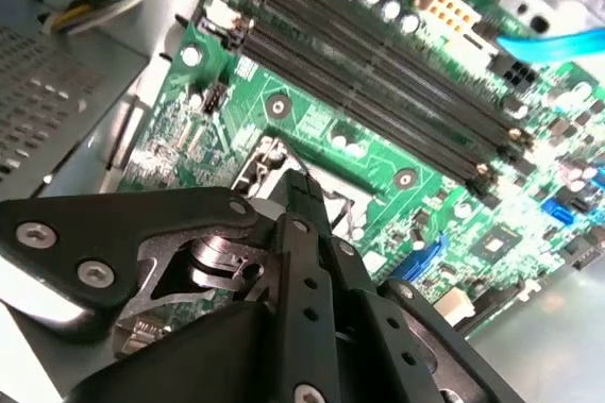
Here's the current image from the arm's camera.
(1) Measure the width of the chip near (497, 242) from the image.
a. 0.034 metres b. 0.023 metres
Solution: b
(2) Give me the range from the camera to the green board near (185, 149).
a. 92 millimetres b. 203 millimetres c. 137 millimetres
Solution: b
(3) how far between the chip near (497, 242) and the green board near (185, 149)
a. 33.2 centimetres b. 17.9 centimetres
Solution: b
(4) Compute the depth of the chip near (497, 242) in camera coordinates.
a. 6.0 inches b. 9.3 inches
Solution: b
